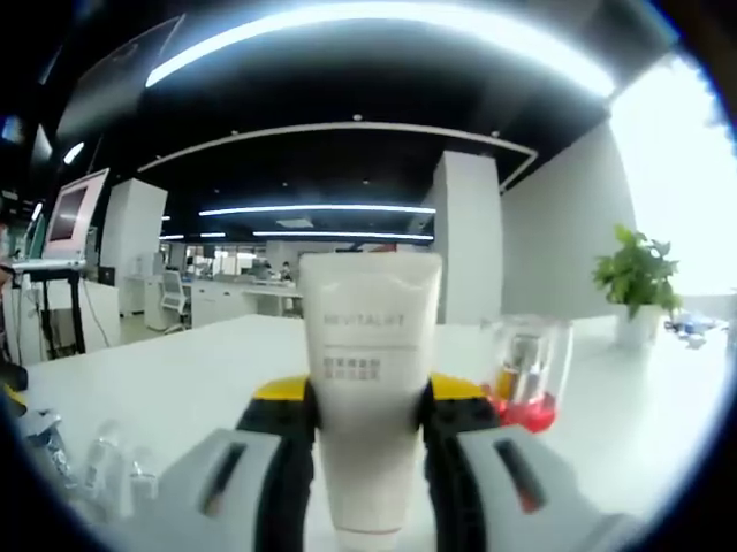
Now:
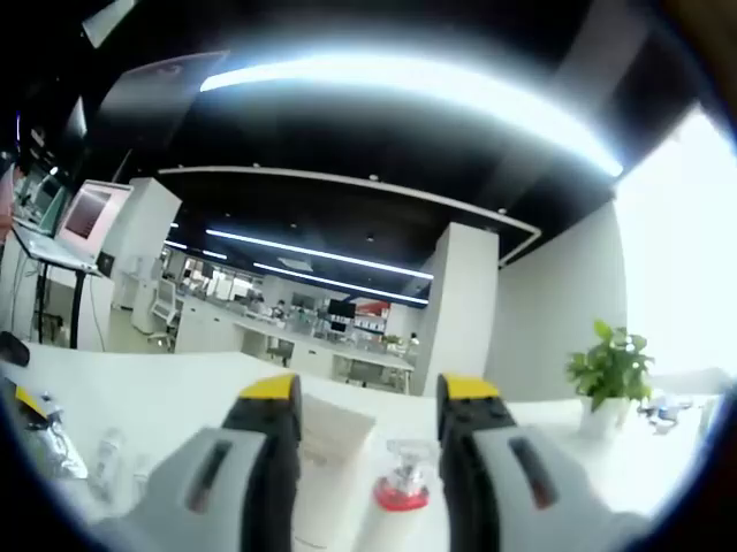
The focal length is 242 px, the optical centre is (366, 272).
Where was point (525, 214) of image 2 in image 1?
[519, 137]
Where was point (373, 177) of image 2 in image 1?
[357, 117]
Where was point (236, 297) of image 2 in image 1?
[243, 270]
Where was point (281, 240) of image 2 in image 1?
[276, 203]
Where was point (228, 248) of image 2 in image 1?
[225, 225]
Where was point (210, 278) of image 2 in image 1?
[213, 259]
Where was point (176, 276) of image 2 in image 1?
[180, 267]
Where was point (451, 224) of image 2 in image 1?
[445, 153]
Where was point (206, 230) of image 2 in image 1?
[199, 213]
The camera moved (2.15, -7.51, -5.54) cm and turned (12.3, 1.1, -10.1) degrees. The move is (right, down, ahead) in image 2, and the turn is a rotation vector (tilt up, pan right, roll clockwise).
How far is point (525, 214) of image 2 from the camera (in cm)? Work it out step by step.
Match in image 1: (519, 137)
Lens distortion: too large to triangulate
Estimated depth ≈ 242.2 cm
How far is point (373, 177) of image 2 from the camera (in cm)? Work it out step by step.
Match in image 1: (357, 117)
Lens distortion: too large to triangulate
Estimated depth ≈ 254.4 cm
